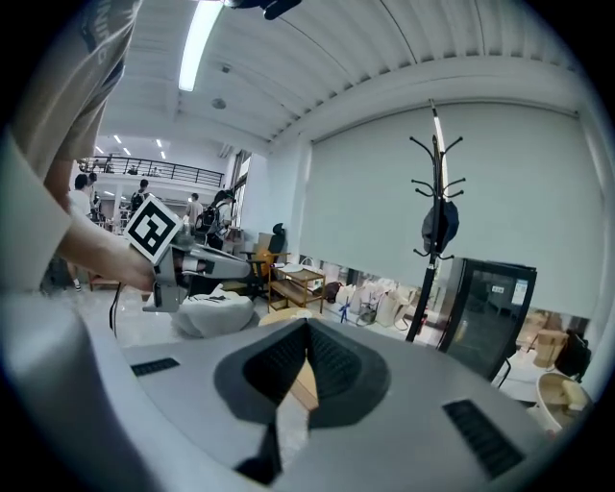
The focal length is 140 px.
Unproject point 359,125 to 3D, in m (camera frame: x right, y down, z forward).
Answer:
(0.634, -1.552, 1.482)

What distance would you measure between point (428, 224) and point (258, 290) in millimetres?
2180

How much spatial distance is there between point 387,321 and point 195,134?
3755 mm

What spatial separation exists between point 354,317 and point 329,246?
87.8 centimetres

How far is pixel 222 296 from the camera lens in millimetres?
1544

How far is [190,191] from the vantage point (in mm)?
5704

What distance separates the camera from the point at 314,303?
1.53 meters

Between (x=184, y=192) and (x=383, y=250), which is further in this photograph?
(x=184, y=192)

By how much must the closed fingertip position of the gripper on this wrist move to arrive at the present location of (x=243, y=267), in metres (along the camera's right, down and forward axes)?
(-0.103, -0.019, 0.120)

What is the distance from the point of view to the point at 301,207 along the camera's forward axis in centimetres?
213.3

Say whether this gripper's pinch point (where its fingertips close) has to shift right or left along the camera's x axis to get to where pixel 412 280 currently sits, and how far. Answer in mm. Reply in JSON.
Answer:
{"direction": "right", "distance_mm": 913}

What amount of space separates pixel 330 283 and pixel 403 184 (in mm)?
1285

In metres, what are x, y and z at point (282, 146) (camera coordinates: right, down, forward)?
(-0.500, -1.852, 2.346)

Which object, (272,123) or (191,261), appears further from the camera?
(272,123)

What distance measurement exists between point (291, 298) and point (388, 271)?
3.200 feet

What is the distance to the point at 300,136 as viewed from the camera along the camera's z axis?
198.6cm

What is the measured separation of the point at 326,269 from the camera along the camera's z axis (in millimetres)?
2330

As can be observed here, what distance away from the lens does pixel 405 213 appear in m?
1.17

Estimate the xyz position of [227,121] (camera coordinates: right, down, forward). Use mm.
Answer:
(-1475, -2234, 1896)

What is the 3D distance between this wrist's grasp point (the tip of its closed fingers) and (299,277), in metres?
1.21

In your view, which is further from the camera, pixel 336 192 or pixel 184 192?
pixel 184 192

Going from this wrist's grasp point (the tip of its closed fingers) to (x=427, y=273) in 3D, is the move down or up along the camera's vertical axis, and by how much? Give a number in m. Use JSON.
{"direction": "down", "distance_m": 0.088}

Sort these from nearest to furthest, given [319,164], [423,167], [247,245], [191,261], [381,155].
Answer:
[191,261] → [423,167] → [381,155] → [319,164] → [247,245]

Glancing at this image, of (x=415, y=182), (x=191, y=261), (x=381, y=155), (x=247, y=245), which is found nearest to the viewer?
(x=191, y=261)

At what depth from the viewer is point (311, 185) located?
6.762 ft

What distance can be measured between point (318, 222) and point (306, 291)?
3.376 feet

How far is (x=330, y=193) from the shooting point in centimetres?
181.4
